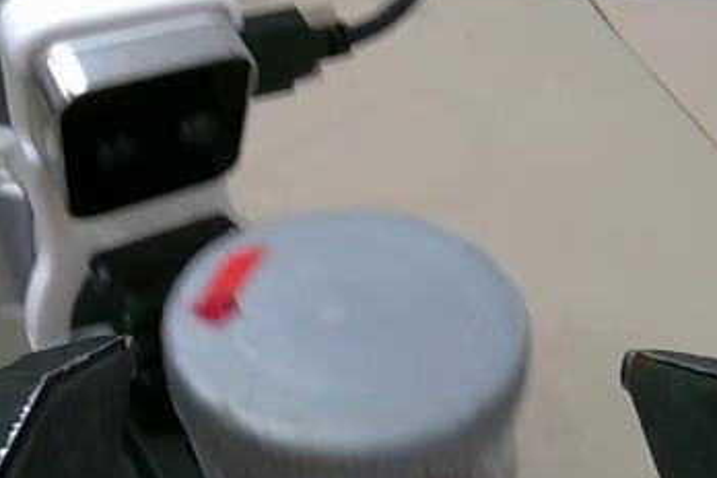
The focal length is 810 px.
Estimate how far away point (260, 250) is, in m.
0.122
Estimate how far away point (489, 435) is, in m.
0.102
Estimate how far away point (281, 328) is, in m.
0.109
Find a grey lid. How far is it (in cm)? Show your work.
Pixel: (365, 363)
Edges: (165, 350), (528, 350)
Span in the image = 528 − 165 = 363 px
Physical span ≈ 4.8 cm
Distance = focal length × physical span ÷ span in the image = 810 × 4.8 ÷ 363 = 10.7 cm
